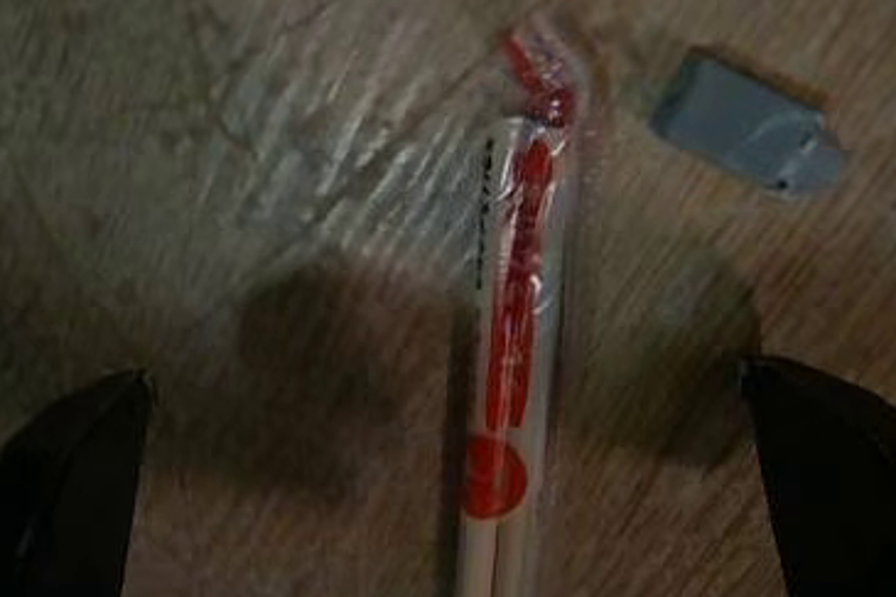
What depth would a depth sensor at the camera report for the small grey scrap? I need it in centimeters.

10.2

